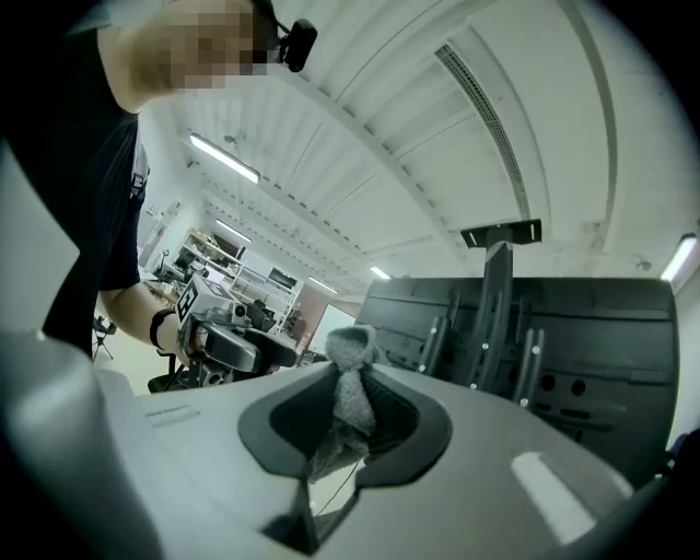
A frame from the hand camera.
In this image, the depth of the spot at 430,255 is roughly 8.0 feet.
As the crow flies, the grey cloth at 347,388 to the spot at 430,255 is 8.8 feet.
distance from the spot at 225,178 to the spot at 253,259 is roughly 9.1 feet
